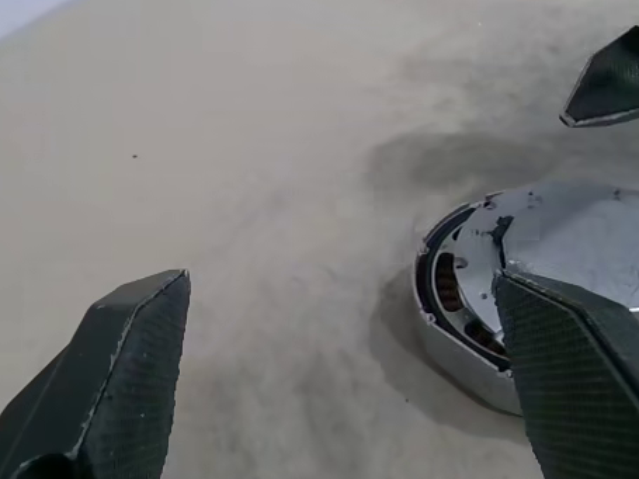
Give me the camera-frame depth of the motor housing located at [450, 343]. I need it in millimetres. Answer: Approximately 184 millimetres.
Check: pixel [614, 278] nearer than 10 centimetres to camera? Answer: No.
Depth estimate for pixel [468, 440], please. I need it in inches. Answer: I'd estimate 7.2 inches.
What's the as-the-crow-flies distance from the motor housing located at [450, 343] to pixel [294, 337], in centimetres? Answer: Straight line: 6.7 centimetres.
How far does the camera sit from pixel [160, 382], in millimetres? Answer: About 85 millimetres from the camera.
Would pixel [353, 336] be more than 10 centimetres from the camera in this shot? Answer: Yes.
